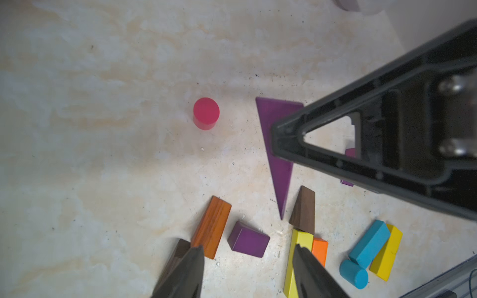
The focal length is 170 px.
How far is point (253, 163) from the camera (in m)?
0.240
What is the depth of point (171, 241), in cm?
20.2
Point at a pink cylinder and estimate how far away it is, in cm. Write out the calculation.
Position in the image: (206, 114)
Endpoints: (193, 113), (219, 113)
Size in pixels = 219 - 193 = 26 px
Real size ~ 3.0 cm
Distance from the camera = focal length * real size / size in pixels = 170 * 3.0 / 26 = 19.6 cm
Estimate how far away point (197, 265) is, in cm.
8.1
